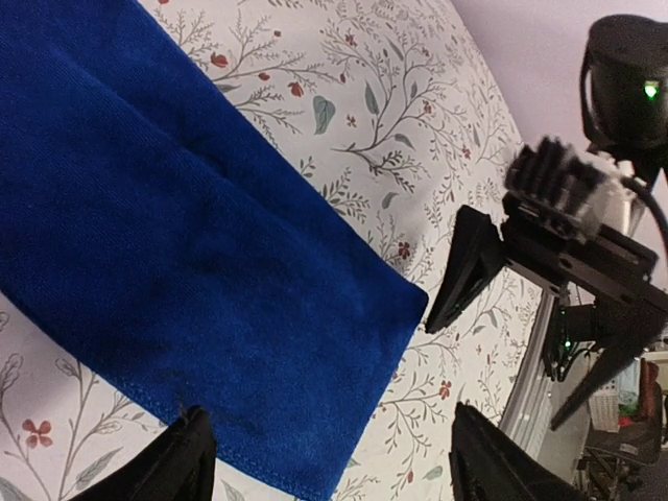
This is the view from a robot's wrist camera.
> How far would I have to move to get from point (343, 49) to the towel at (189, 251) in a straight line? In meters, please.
0.211
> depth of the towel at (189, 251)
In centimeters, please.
14.5
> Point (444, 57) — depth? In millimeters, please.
391
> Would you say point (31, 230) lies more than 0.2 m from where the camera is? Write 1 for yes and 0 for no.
0
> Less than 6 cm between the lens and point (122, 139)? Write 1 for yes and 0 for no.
0
